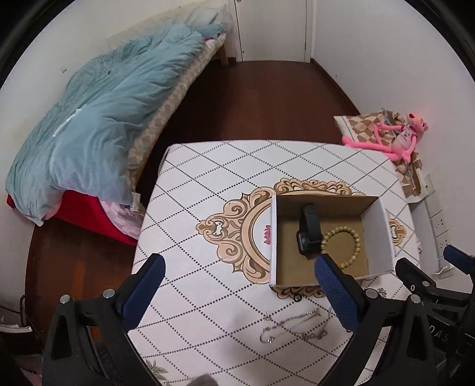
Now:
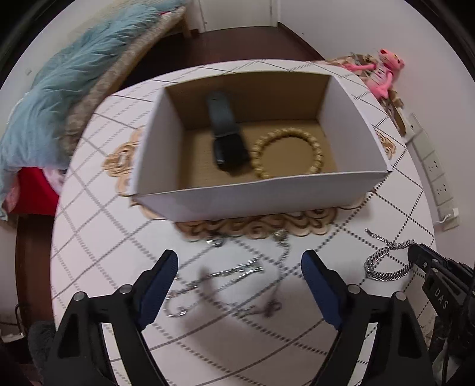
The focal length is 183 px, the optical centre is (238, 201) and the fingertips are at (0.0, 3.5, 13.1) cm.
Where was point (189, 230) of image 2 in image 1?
[280, 292]
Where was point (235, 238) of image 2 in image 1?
[307, 297]
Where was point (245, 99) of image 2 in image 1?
[323, 207]
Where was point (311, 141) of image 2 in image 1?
[355, 236]
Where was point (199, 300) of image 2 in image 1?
[283, 331]
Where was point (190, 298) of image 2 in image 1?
[277, 331]
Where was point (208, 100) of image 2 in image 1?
[305, 211]
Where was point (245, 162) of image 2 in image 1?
[316, 251]
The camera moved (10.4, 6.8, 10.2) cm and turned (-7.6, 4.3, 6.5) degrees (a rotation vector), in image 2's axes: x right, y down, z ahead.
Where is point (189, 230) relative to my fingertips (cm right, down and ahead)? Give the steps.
Same point in image 1: (280, 292)
Lens distortion: too large to triangulate
Depth by eye ≈ 16.5 cm
Right of the camera ≈ -4.6 cm
Down from the camera ≈ 2.7 cm
Offset = (right, down, depth) − fingertips = (-4.6, 2.7, 16.5) − (0.0, 3.5, 13.1) = (-4.6, -0.8, 3.4) cm
Between the fingers? no
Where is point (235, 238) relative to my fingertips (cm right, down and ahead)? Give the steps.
Same point in image 1: (307, 297)
Lens distortion: too large to triangulate
Depth by eye ≈ 16.0 cm
Right of the camera = (x − centre x) × depth ÷ focal length = (235 − 238) × 16.0 ÷ 183 = -0.3 cm
Down from the camera = (y − centre y) × depth ÷ focal length = (238 − 201) × 16.0 ÷ 183 = 3.2 cm
Offset = (right, down, depth) − fingertips = (-0.3, 3.2, 16.0) − (0.0, 3.5, 13.1) = (-0.3, -0.3, 2.9) cm
Between the fingers? no
